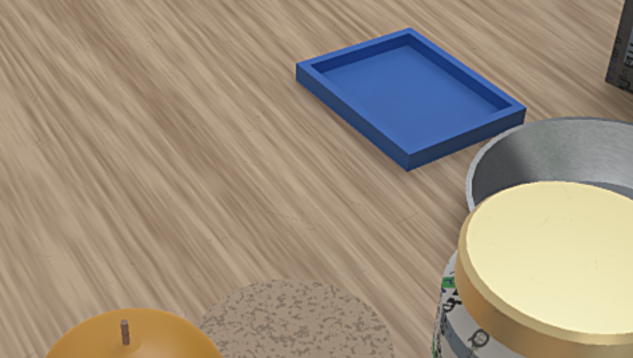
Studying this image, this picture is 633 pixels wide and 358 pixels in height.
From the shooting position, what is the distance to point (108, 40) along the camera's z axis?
2.096 ft

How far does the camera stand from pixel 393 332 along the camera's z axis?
452 millimetres

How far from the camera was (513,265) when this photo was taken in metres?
0.28

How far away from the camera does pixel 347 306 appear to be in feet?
1.50

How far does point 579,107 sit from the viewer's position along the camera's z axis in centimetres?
60.3

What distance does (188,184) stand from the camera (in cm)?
53.0

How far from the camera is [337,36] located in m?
0.66

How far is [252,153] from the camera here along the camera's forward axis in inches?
21.76

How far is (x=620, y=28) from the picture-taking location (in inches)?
23.72
